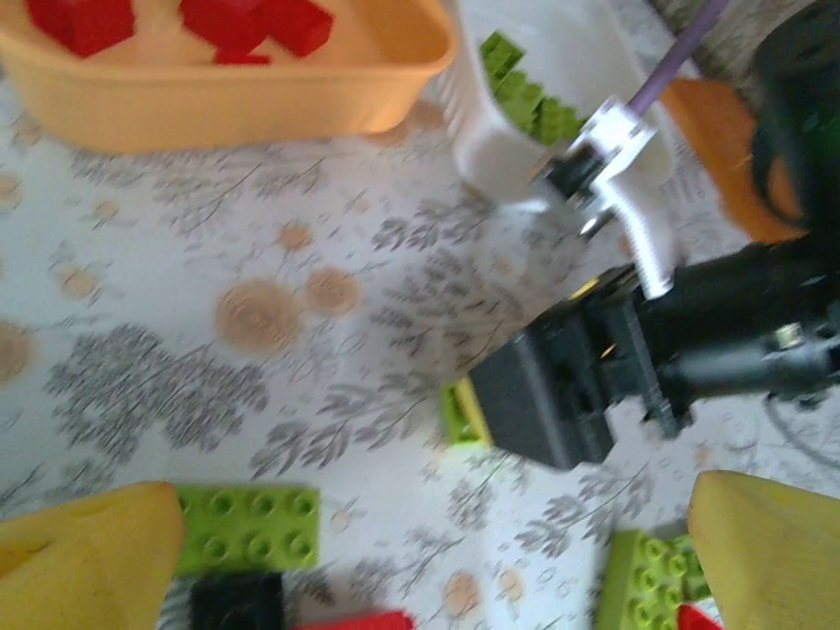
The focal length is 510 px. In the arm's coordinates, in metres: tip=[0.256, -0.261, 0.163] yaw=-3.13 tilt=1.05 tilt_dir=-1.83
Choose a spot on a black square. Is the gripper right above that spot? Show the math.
Black square: pixel (240, 600)
Going straight down, the gripper lands at: (291, 564)
Offset right in the image ≈ -0.018 m
Offset up in the image ≈ -0.013 m
Image right, in the arm's axes = (cos(yaw), sin(yaw)) = (cos(-3.13), sin(-3.13)) = (-1.000, -0.012)
Image up, in the arm's axes = (-sin(yaw), cos(yaw)) = (0.012, -1.000)
Move = offset right × image right + offset up × image up = -0.018 × (-1.000, -0.012) + (-0.013) × (0.012, -1.000) = (0.018, 0.013) m
New position = tip + move = (0.256, -0.261) + (0.018, 0.013) = (0.274, -0.248) m
Distance to move = √(0.018² + 0.013²) = 0.022 m
Lined up (within 0.02 m)? 0.022 ≥ 0.02, so no
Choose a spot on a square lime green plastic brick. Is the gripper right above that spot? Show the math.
Square lime green plastic brick: pixel (252, 528)
Going straight down, the gripper lands at: (291, 564)
Offset right in the image ≈ -0.017 m
Offset up in the image ≈ 0.012 m
Image right, in the arm's axes = (cos(yaw), sin(yaw)) = (cos(-3.13), sin(-3.13)) = (-1.000, -0.012)
Image up, in the arm's axes = (-sin(yaw), cos(yaw)) = (0.012, -1.000)
Move = offset right × image right + offset up × image up = -0.017 × (-1.000, -0.012) + 0.012 × (0.012, -1.000) = (0.017, -0.012) m
New position = tip + move = (0.256, -0.261) + (0.017, -0.012) = (0.273, -0.273) m
Distance to move = √(0.017² + (-0.012)²) = 0.021 m
Lined up (within 0.02 m)? 0.021 ≥ 0.02, so no
